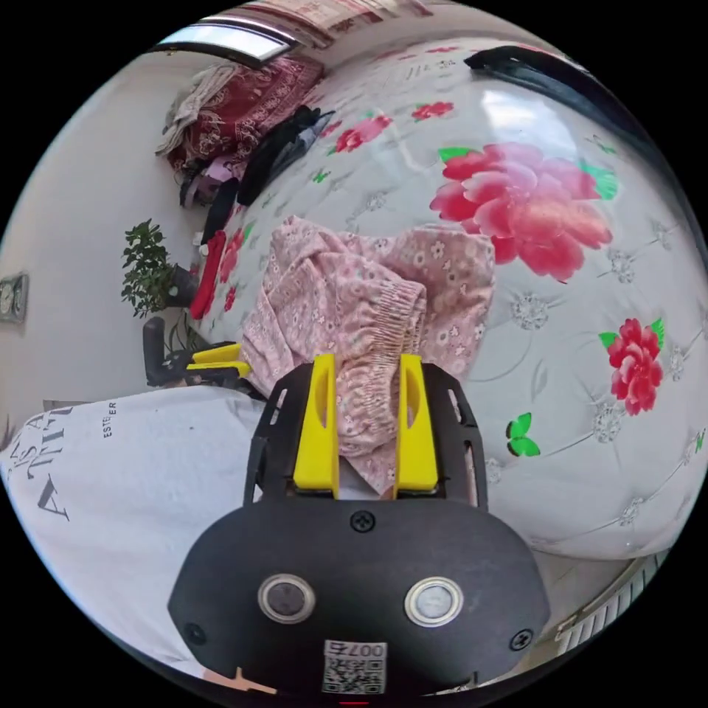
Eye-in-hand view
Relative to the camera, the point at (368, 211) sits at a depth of 232mm.
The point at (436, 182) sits 177mm from the camera.
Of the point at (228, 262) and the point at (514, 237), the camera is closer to the point at (514, 237).
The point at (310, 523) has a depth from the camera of 43mm.
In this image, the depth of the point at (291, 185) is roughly 373mm.
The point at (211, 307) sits 605mm from the camera.
